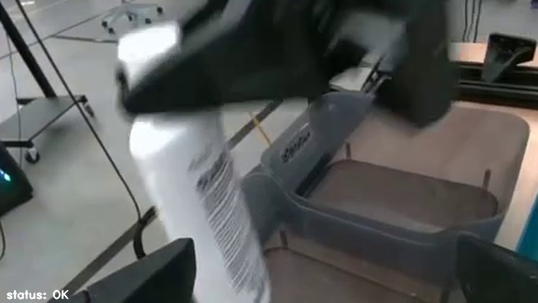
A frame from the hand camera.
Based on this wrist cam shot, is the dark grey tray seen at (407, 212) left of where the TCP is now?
no

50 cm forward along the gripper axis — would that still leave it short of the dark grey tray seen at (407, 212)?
no

